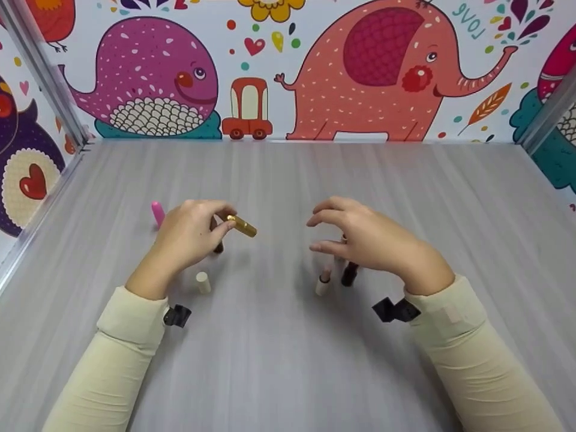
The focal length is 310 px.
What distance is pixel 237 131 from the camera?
2.762ft

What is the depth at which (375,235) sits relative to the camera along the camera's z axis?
40.4 centimetres

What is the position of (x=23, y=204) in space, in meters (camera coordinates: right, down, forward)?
(-0.598, -0.026, 0.648)

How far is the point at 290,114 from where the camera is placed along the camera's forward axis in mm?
809

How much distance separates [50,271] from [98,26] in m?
0.521

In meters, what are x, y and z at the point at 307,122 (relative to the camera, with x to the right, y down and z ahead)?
(0.049, -0.245, 0.830)

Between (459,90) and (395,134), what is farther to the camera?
(395,134)

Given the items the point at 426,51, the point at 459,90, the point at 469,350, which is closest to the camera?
the point at 469,350

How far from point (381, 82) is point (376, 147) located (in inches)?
6.14

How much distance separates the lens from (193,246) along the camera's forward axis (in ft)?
1.349

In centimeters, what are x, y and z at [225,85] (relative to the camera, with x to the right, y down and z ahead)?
(-15.4, -31.8, 74.3)

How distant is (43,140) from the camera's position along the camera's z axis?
70.8cm

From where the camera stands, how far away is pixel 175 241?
40.3cm

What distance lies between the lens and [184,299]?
0.526m

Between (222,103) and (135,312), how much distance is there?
57.8 cm

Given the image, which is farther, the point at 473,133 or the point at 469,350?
the point at 473,133

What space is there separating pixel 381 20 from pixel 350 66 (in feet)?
0.336

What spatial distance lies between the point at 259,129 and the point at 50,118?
1.739 ft

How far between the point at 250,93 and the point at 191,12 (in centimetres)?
21.2

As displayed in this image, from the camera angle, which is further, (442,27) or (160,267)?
(442,27)

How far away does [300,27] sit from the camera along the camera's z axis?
2.159 ft

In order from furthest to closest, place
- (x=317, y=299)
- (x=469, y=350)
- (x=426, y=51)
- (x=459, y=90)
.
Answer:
(x=459, y=90), (x=426, y=51), (x=317, y=299), (x=469, y=350)

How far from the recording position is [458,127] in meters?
0.857
